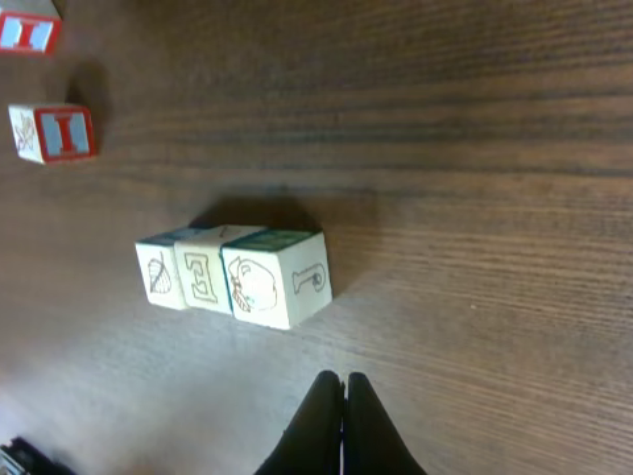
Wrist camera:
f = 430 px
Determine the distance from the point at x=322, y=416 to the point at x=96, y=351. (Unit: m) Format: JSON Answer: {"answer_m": 0.331}
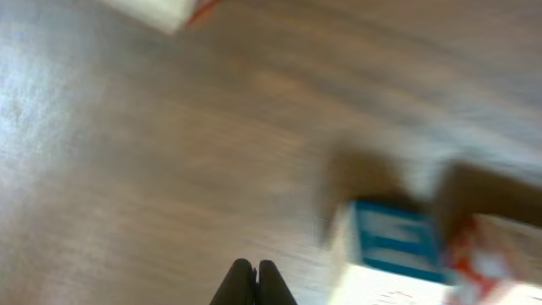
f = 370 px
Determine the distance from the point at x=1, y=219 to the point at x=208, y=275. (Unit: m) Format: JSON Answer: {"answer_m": 0.099}
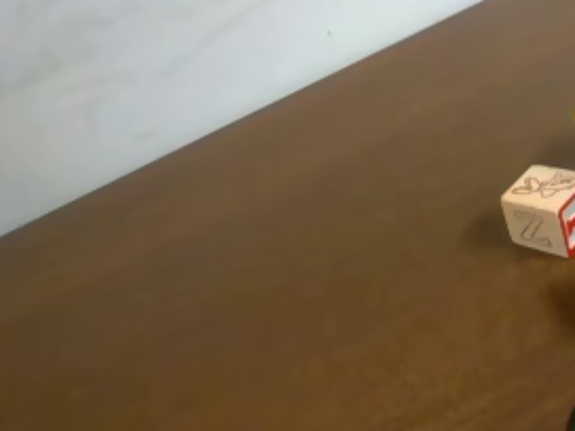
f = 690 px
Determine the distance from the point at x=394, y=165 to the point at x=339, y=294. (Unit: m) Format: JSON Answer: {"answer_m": 0.124}
